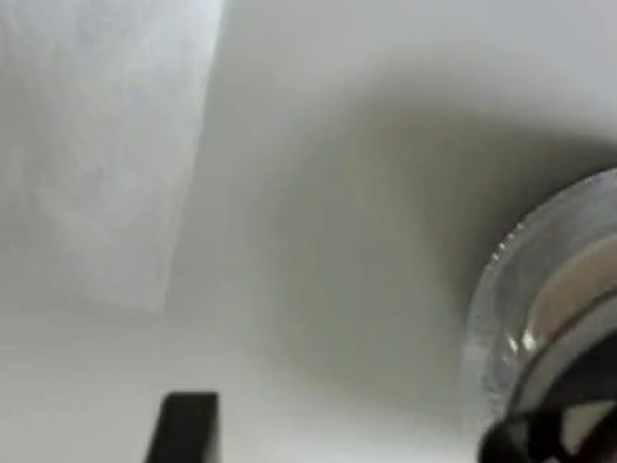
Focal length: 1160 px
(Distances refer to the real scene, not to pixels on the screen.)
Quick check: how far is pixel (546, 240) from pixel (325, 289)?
5.6 inches
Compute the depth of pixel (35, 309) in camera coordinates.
21.9 inches
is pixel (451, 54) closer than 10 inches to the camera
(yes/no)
no
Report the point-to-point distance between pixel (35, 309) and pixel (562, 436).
12.3 inches
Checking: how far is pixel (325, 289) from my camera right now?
21.0 inches
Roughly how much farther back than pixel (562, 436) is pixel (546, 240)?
3.9 inches
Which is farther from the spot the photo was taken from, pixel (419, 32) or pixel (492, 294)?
pixel (419, 32)
